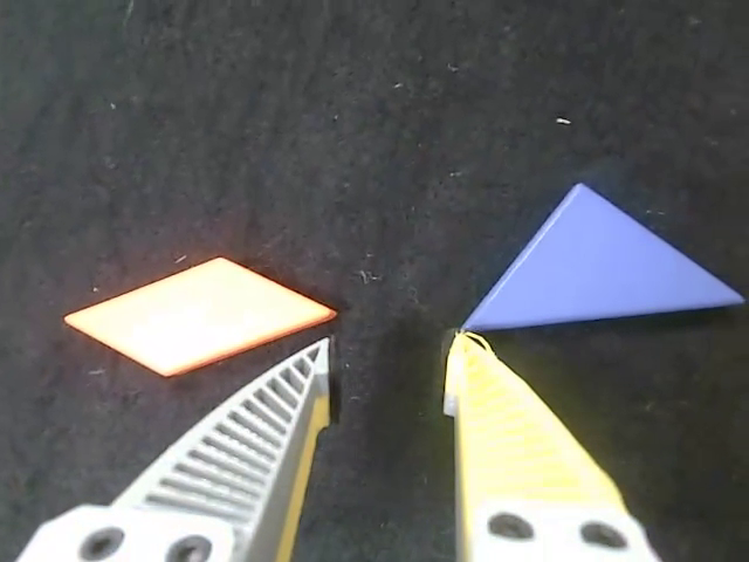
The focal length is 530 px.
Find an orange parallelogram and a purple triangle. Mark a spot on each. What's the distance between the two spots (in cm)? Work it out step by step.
Orange parallelogram: pixel (200, 314), depth ≈ 15.6 cm
Purple triangle: pixel (597, 264), depth ≈ 13.2 cm
Difference across the image ≈ 10.6 cm
Depth difference = 15.6 − 13.2 = 2.4 cm
Distance = √(difference across the image² + depth difference²) = √(10.6² + 2.4²) = 10.9 cm
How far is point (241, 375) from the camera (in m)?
0.16
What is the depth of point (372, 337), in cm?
15.0
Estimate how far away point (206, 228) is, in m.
0.16
